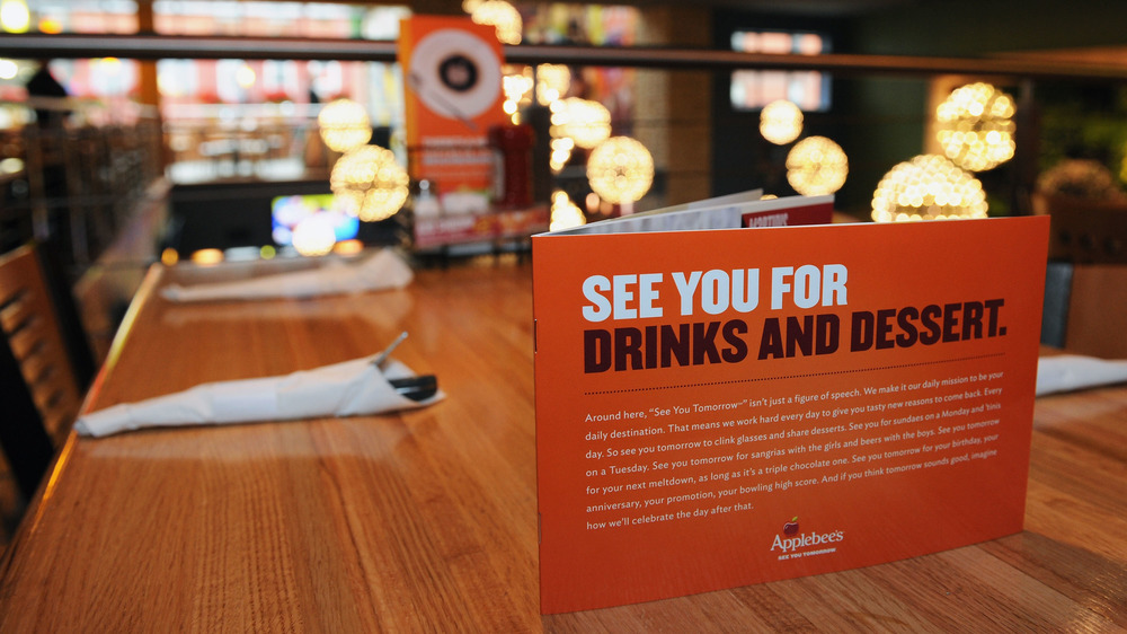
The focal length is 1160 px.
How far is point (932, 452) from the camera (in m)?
0.511
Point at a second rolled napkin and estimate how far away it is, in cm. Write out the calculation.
Position in the image: (267, 401)
Opposite edges: (74, 424), (440, 394)
Span in pixels = sqrt((440 - 74)^2 + (424 - 394)^2) = 367 px
Actual span: about 20.8 cm
Depth = focal length * actual span / span in pixels = 1160 * 20.8 / 367 = 65.7 cm
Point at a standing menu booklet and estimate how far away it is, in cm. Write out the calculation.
Position in the image: (777, 396)
Opposite edges: (538, 450), (1038, 337)
Span in pixels = sqrt((1038 - 538)^2 + (450 - 337)^2) = 513 px
Actual span: about 21.8 cm
Depth = focal length * actual span / span in pixels = 1160 * 21.8 / 513 = 49.3 cm
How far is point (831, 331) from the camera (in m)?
0.495
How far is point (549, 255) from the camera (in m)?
0.468
